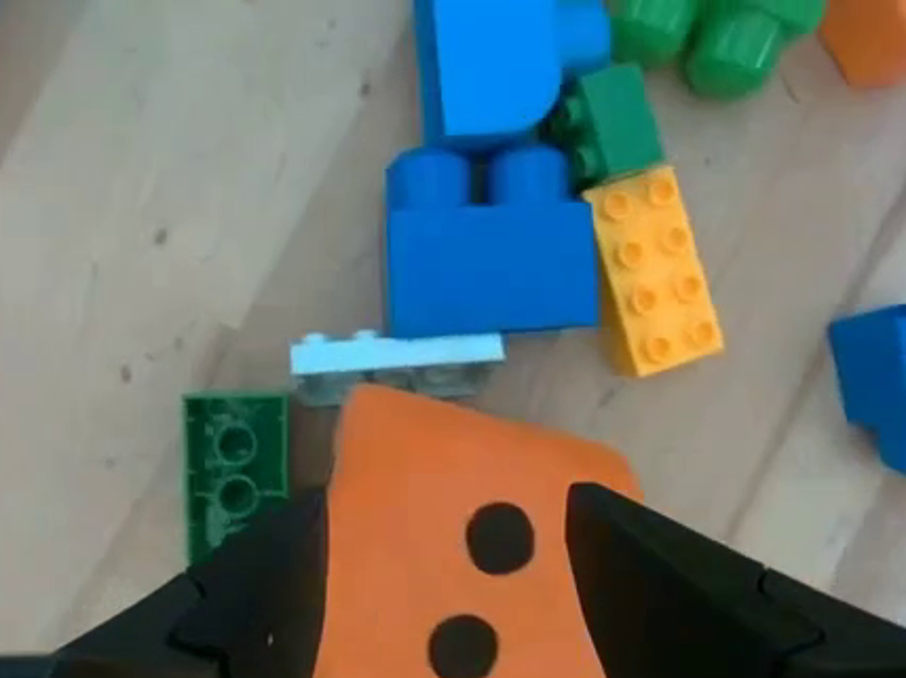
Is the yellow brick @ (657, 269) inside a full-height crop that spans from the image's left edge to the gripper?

no

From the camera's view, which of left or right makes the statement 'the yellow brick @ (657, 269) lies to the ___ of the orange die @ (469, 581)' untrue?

left

